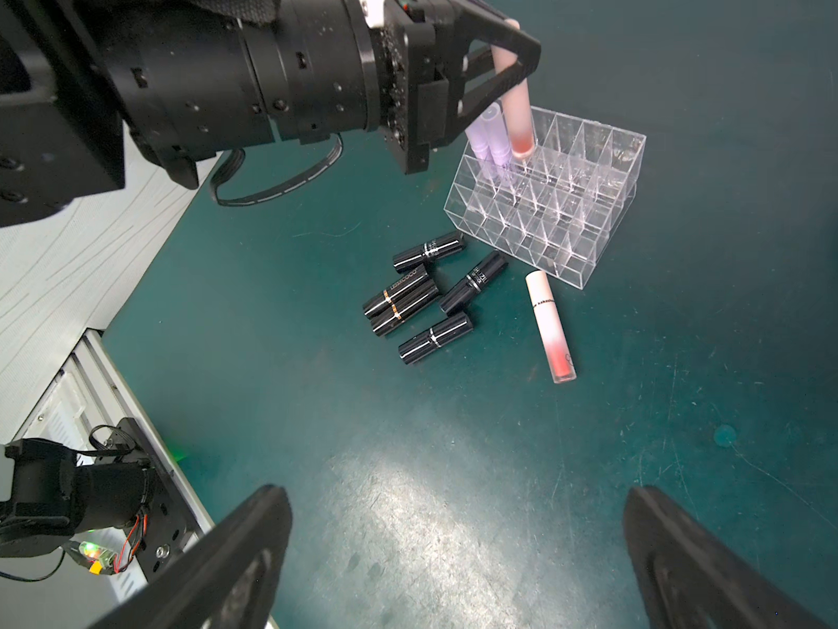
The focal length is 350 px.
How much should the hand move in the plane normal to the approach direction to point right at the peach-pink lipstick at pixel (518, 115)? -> Right 4.6 centimetres / up 8.9 centimetres.
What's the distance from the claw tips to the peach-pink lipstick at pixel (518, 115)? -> About 24.2 centimetres.
